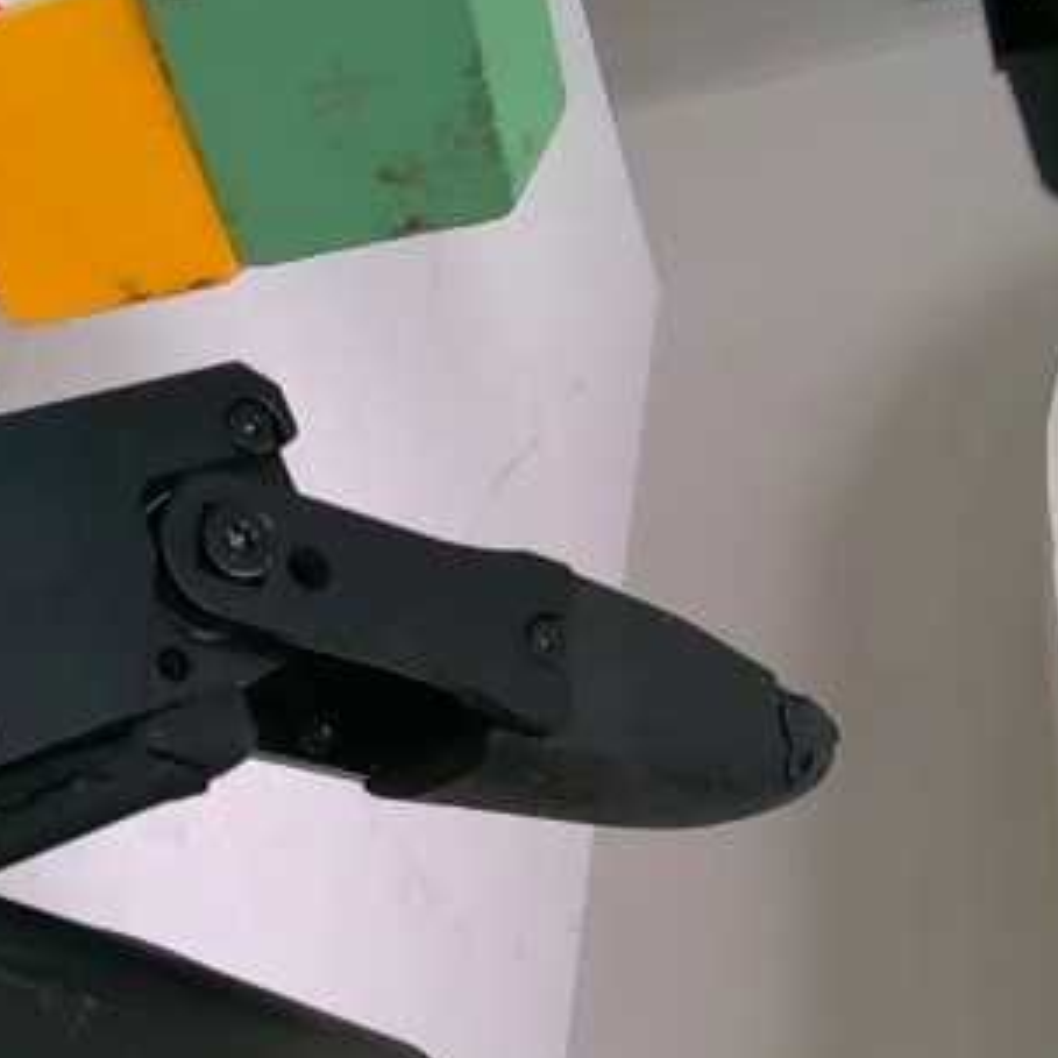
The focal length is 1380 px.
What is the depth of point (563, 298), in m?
0.811
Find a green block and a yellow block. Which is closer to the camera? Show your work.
Green block: pixel (357, 29), depth: about 19.8 cm
Yellow block: pixel (54, 130), depth: about 22.0 cm
Depths: 19.8 < 22.0
Answer: green block
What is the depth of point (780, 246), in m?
1.052
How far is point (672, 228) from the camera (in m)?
1.117
